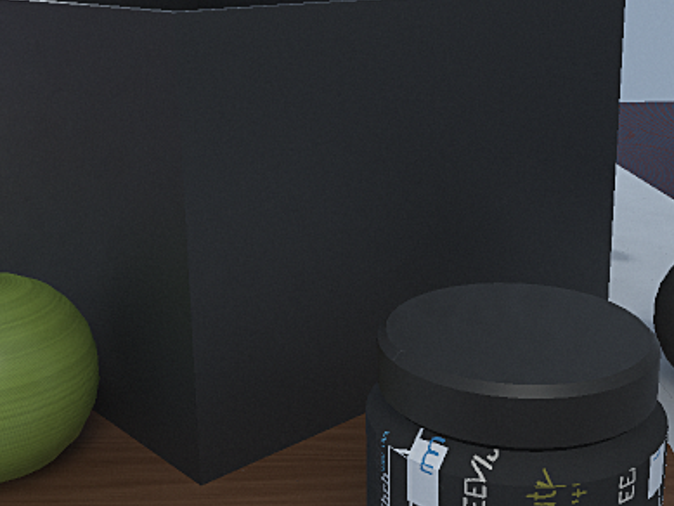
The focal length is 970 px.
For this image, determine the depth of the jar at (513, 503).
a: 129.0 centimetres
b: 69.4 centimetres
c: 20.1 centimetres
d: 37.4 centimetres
c
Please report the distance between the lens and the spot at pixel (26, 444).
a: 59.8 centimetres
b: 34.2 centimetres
b
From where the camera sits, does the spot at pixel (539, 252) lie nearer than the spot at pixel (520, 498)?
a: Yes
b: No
b
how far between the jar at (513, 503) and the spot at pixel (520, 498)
0.2 centimetres
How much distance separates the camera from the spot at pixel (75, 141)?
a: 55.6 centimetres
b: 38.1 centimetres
b
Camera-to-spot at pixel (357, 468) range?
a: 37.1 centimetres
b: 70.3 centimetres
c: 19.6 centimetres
a
